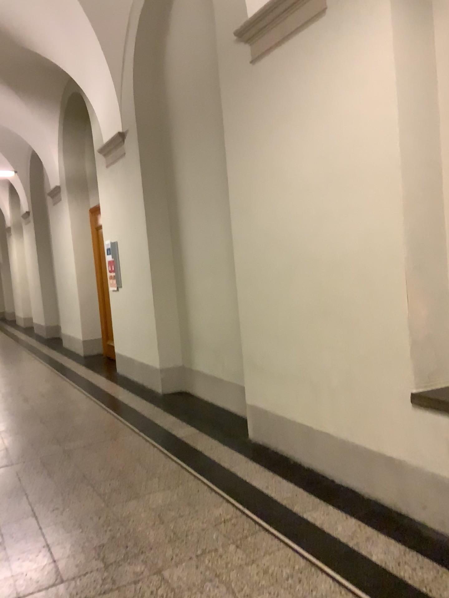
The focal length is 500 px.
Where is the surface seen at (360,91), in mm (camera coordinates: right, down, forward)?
(729, -1075, 2664)

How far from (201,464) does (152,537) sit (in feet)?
3.12

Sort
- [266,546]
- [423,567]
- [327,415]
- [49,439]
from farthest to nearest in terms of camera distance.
[49,439] > [327,415] > [266,546] > [423,567]

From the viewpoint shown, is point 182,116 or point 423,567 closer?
point 423,567

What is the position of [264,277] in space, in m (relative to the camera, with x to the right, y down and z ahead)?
(0.30, -0.11, 3.62)

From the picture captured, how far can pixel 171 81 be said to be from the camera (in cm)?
491

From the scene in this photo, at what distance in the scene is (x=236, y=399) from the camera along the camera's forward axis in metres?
4.69

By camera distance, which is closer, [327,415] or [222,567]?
[222,567]

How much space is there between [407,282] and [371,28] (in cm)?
132

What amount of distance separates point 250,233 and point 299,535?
81.0 inches

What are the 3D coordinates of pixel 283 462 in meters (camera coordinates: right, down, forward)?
(0.42, 1.19, 3.49)

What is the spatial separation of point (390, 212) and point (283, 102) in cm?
115

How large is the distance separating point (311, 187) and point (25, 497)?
2708 millimetres

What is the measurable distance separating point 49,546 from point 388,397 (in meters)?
1.98

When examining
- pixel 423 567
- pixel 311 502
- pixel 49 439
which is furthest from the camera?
pixel 49 439

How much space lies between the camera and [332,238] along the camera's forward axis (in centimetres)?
296

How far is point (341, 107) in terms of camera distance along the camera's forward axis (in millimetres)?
2789

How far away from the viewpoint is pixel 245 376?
403 centimetres

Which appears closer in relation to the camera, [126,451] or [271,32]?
[271,32]

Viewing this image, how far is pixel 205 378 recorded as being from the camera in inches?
195

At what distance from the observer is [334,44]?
279 cm

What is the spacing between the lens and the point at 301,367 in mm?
3350

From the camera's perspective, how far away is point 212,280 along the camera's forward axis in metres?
4.77
